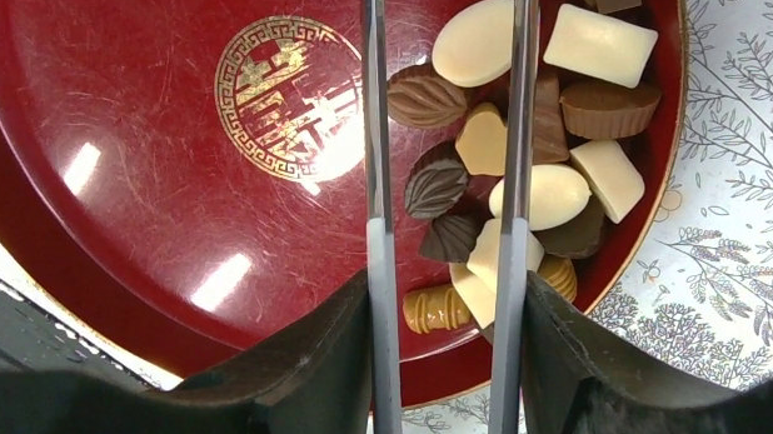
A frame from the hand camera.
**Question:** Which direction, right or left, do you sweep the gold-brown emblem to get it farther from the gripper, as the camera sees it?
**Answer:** Left

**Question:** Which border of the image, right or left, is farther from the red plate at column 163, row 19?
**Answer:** Right

